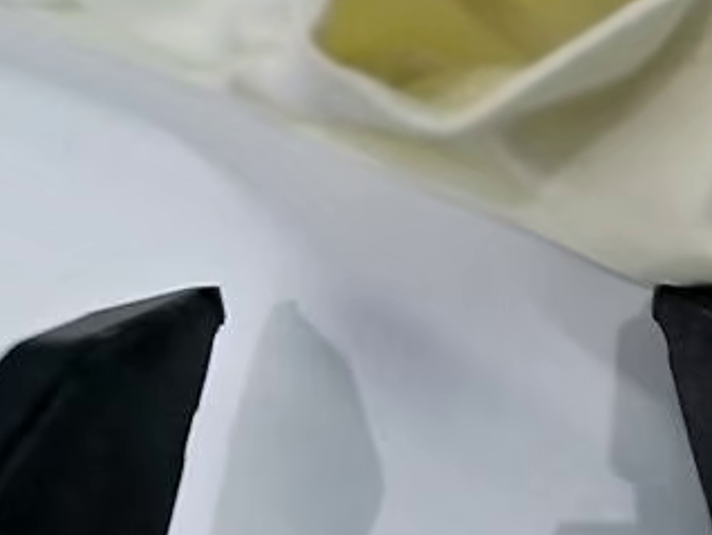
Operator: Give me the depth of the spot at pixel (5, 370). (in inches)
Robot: 3 in from the camera.
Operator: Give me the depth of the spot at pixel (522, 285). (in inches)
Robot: 4 in from the camera.
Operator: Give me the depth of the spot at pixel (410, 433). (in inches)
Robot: 4 in from the camera.
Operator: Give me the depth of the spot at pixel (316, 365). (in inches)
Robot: 5 in from the camera.
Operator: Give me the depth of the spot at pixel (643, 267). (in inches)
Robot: 3 in from the camera.
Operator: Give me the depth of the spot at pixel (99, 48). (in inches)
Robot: 6 in from the camera.
